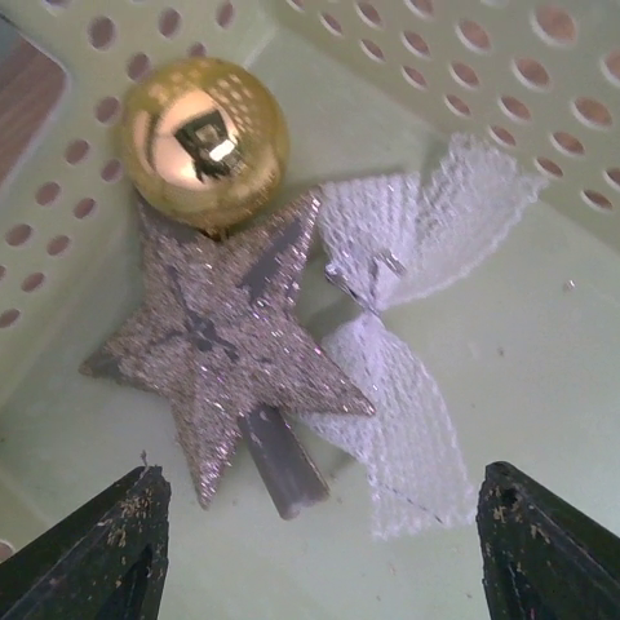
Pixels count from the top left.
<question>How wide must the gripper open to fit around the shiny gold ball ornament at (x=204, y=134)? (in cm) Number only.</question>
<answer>4.8</answer>
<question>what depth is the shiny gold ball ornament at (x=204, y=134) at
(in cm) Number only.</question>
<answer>14.0</answer>
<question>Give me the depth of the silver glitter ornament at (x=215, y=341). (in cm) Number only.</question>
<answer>15.4</answer>
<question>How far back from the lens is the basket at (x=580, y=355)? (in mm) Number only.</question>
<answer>152</answer>
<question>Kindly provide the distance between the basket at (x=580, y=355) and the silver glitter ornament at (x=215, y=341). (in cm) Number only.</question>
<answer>11.1</answer>
